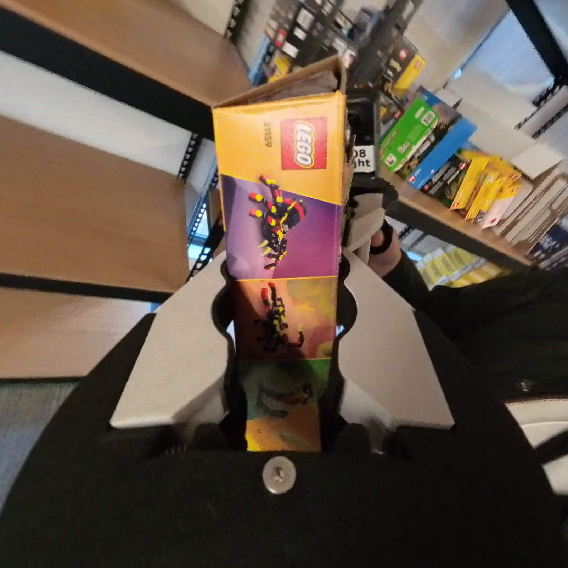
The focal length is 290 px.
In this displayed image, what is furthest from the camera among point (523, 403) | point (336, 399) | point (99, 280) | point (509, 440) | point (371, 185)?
point (99, 280)

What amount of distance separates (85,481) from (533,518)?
0.08 m

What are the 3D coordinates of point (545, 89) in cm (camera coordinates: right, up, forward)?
(117.1, 87.3, 123.2)

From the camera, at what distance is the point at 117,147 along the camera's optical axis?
1.06 metres

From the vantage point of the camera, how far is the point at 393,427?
0.06 m

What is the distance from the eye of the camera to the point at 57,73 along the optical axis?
394mm

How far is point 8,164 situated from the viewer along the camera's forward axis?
804 mm

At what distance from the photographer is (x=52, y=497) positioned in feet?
0.17

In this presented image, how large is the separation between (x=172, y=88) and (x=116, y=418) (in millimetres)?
516

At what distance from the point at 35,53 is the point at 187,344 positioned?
52.8 centimetres

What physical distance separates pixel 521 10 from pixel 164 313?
5.134ft

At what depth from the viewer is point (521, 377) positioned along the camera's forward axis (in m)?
0.39

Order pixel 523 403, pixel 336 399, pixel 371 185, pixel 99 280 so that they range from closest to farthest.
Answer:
1. pixel 336 399
2. pixel 371 185
3. pixel 523 403
4. pixel 99 280

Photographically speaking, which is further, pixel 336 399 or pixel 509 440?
pixel 336 399

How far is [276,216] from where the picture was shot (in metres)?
0.10

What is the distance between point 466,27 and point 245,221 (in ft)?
4.71

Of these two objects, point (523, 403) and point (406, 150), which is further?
point (406, 150)

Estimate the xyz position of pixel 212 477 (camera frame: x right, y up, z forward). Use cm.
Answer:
(-1.2, -3.4, 5.1)

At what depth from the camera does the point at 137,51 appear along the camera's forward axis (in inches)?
17.08

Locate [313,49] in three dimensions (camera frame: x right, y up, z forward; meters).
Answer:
(0.048, 0.378, 0.447)

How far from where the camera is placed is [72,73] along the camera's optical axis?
0.40 metres

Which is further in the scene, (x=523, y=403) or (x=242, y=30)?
(x=242, y=30)

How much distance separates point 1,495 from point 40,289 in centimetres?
68.9
